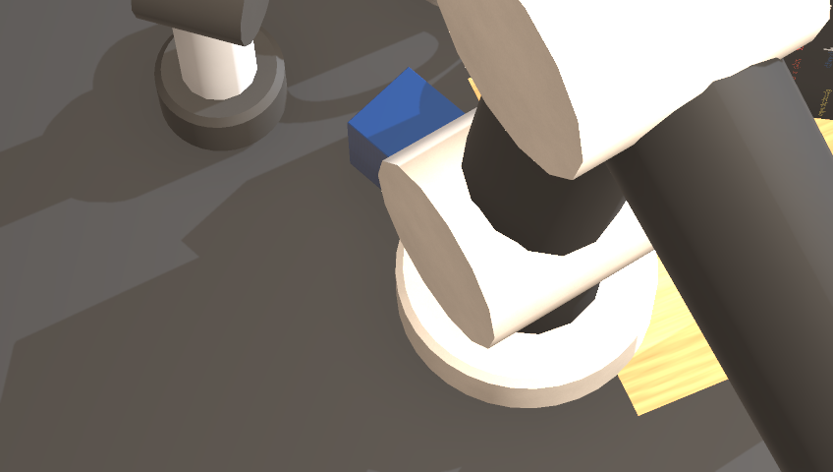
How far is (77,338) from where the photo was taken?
4.066 ft

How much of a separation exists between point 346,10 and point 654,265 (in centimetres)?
24.7

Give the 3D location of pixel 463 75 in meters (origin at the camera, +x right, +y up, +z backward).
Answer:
(0.027, 0.091, -1.309)

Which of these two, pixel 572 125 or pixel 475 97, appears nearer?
pixel 572 125

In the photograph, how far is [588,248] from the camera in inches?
43.68

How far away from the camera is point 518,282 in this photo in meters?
1.10

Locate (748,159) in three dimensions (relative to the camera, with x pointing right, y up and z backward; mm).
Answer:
(128, 29, -889)

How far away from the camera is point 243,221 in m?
1.27

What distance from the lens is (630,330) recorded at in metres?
1.20

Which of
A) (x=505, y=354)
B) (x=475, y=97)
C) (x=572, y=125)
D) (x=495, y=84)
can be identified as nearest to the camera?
(x=572, y=125)

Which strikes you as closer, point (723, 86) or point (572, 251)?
point (723, 86)

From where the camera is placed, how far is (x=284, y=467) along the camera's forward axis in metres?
1.21

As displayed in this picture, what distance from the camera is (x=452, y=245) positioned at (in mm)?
1097

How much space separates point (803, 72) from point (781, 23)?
15.20 inches

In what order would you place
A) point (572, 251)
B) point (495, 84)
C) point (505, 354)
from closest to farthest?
1. point (495, 84)
2. point (572, 251)
3. point (505, 354)

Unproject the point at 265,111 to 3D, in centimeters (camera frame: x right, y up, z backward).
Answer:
(-8.3, 6.8, -126.7)

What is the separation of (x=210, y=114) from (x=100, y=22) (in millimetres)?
112

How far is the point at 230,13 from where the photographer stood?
116.7 cm

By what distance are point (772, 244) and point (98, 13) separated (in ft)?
1.80

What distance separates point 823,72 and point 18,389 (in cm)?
46.6

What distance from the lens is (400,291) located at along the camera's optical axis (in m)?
1.21

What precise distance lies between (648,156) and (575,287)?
9.51 inches

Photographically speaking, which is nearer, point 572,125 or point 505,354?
point 572,125
